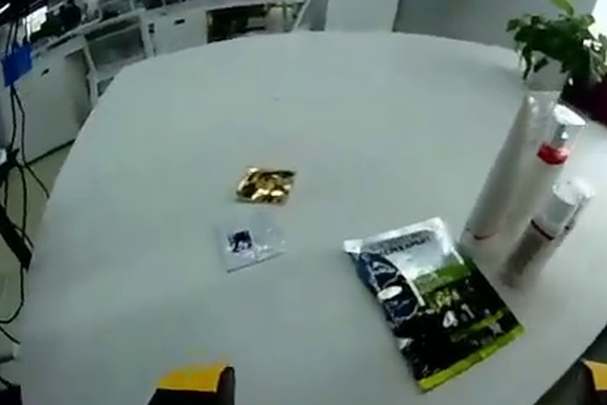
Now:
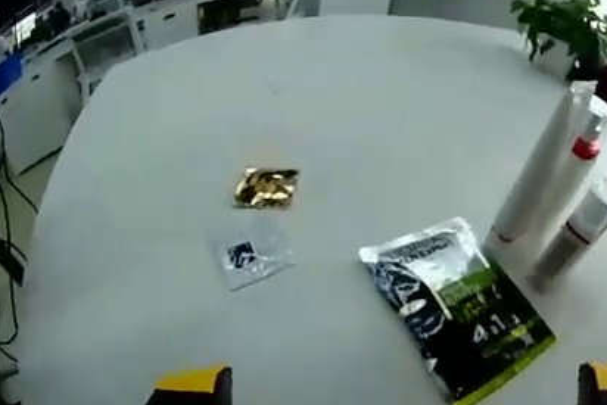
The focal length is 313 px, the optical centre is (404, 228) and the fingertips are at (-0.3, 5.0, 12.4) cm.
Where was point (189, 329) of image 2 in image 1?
[188, 305]
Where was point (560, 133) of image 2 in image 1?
[522, 137]
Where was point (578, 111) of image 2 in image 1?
[539, 117]
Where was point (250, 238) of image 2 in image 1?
[248, 228]
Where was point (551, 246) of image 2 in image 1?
[518, 243]
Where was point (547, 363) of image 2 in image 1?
[514, 351]
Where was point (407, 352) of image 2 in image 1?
[382, 333]
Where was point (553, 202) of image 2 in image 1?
[520, 203]
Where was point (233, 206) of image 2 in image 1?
[234, 200]
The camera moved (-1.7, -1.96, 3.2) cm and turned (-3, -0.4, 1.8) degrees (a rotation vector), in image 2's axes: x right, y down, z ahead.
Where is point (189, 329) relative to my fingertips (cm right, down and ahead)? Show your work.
Match in image 1: (188, 305)
Lens distortion: too large to triangulate
Depth ≈ 19.7 cm
Right of the camera ≈ -17.3 cm
Down from the camera ≈ 8.1 cm
From the fingertips = (right, down, depth) − fingertips = (-17.3, 8.1, 19.7) − (-0.3, 5.0, 12.4) = (-17.0, 3.1, 7.3) cm
Between the fingers? no
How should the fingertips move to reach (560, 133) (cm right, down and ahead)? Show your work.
Match in image 1: (522, 137)
Lens distortion: too large to triangulate
Depth ≈ 18.7 cm
Right of the camera ≈ 10.6 cm
Down from the camera ≈ -6.5 cm
From the fingertips = (right, down, depth) − fingertips = (10.6, -6.5, 18.7) − (-0.3, 5.0, 12.4) = (10.9, -11.5, 6.3) cm
Between the fingers? no
